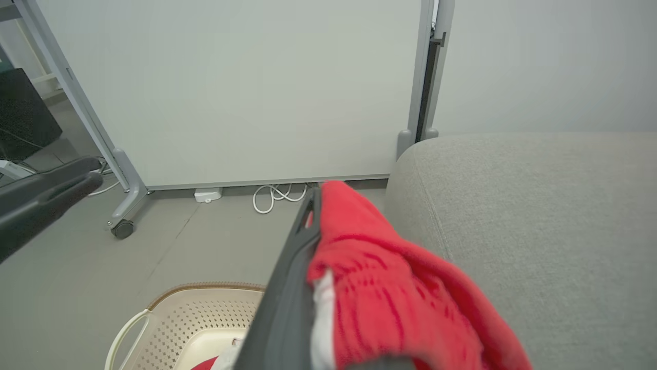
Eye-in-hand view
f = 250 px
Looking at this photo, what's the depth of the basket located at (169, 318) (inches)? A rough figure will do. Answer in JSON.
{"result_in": 19}

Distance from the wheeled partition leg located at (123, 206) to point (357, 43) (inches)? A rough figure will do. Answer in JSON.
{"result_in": 35}

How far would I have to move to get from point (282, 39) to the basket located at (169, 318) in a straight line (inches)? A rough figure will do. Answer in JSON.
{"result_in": 26}

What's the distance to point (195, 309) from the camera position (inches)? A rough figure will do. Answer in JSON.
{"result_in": 20}

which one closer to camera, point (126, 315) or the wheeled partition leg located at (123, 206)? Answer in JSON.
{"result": "point (126, 315)"}

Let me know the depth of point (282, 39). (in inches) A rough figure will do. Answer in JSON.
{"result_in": 24}

